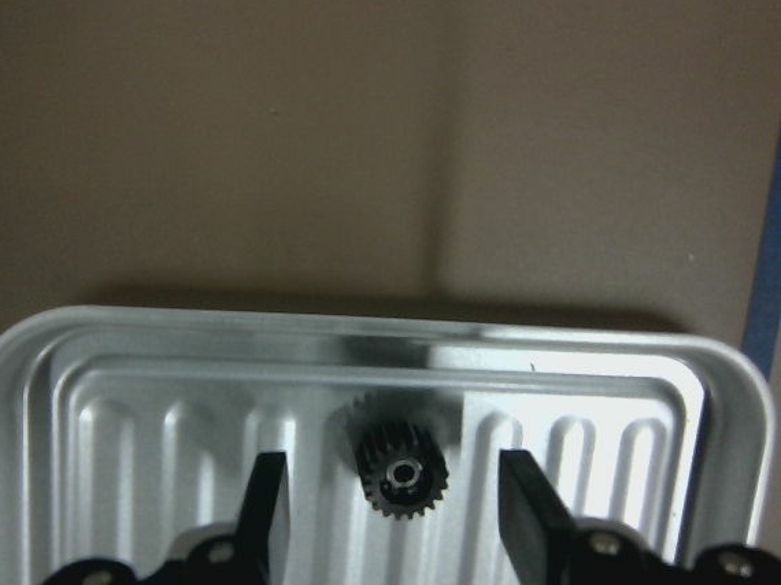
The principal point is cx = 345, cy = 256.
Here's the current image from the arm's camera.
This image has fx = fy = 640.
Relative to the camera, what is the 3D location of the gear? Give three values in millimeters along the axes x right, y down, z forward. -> (14, 53, 160)
